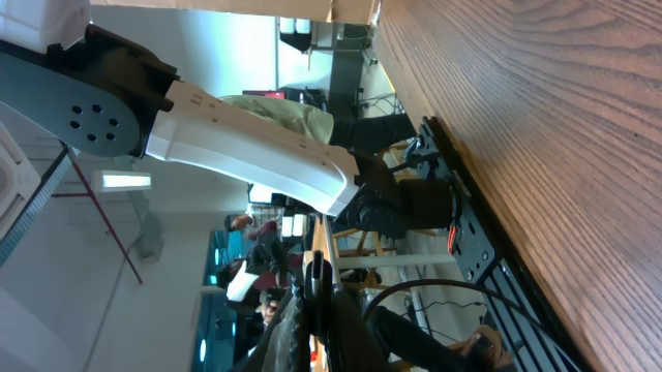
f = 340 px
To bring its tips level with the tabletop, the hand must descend 218 millimeters.
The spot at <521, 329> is 16 millimeters above the tabletop.
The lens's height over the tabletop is 231 millimeters.
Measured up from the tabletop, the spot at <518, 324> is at 16 millimeters.
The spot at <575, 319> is 0 millimeters above the tabletop.
